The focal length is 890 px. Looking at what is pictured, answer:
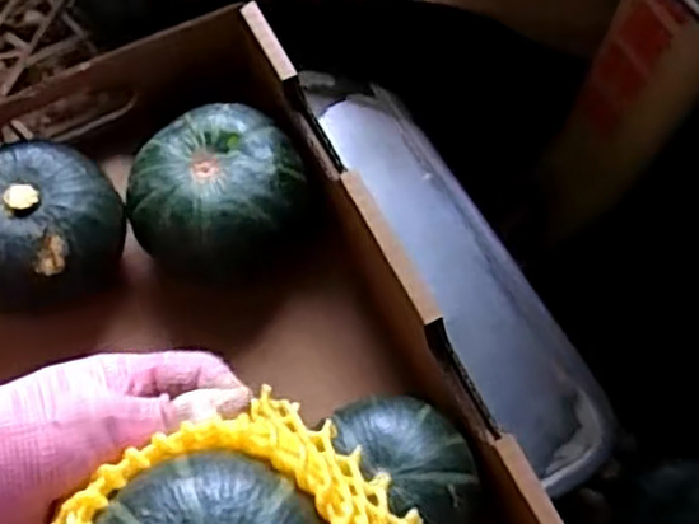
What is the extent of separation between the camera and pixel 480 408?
0.387m

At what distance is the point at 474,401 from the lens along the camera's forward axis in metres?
0.388

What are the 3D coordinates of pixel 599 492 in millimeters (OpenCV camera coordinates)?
(148, 137, 532)

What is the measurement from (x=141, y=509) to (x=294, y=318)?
0.163m

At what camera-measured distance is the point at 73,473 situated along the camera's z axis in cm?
32.4

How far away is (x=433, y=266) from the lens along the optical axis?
1.544 feet

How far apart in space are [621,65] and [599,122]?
1.73 inches

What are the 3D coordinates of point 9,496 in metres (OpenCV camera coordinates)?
(-0.123, 0.085, 0.320)

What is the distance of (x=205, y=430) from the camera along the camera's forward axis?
335 millimetres

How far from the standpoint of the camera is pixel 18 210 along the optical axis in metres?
0.412

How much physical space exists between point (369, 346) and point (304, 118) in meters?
0.118

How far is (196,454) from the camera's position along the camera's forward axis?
330mm

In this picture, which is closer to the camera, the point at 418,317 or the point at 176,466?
the point at 176,466

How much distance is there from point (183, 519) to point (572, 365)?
0.769 feet

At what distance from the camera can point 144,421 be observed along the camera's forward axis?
0.336 metres

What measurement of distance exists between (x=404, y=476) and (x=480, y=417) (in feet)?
0.138

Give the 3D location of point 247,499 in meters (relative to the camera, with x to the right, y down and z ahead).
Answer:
(-0.036, 0.083, 0.311)

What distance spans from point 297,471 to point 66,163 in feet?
0.662

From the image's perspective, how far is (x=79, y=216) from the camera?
1.375ft

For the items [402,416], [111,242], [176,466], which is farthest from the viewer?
[111,242]

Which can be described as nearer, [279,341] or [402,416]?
[402,416]

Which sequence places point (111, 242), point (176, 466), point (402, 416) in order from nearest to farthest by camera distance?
1. point (176, 466)
2. point (402, 416)
3. point (111, 242)

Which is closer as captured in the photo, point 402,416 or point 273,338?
point 402,416
